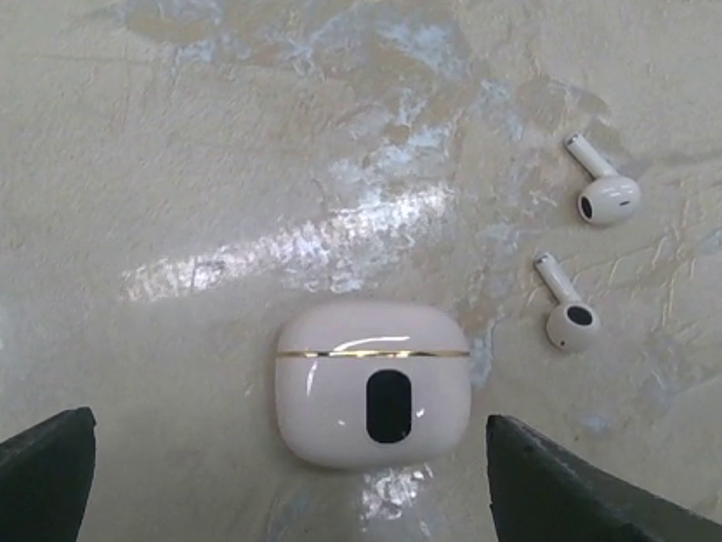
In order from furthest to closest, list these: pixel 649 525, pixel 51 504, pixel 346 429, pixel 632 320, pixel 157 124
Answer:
1. pixel 632 320
2. pixel 157 124
3. pixel 346 429
4. pixel 51 504
5. pixel 649 525

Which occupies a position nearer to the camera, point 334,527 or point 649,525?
point 649,525

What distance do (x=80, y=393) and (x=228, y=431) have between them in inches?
1.58

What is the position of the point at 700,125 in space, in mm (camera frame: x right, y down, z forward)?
(118, -50, 244)

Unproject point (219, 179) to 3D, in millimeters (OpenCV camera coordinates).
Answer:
(-40, -26, 192)

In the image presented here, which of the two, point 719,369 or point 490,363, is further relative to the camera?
point 719,369

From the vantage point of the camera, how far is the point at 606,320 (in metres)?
0.221

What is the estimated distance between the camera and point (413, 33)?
218mm

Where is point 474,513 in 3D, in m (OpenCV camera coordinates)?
(0.034, 0.072, 0.198)

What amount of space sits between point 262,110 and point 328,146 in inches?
0.86

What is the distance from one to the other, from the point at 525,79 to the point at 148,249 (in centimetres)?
13.2

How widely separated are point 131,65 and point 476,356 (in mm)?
131

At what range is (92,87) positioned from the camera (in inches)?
7.33

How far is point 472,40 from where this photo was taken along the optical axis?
223 mm

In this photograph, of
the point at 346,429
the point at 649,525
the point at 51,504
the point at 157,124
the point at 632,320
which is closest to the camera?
the point at 649,525

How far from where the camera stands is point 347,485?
7.42 inches

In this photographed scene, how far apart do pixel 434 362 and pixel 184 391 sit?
6.8 cm

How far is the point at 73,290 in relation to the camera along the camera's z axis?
0.176 meters

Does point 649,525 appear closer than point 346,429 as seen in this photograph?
Yes

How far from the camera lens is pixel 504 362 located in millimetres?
208

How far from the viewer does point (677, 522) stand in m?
0.087

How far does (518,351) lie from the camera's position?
0.210 meters

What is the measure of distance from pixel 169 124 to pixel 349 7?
2.66 inches
